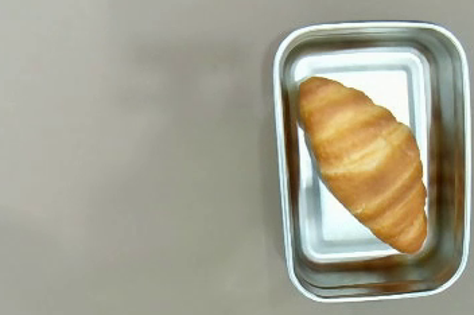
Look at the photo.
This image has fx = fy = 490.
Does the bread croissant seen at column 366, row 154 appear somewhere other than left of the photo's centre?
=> yes
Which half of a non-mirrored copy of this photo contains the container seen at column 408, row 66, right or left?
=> right
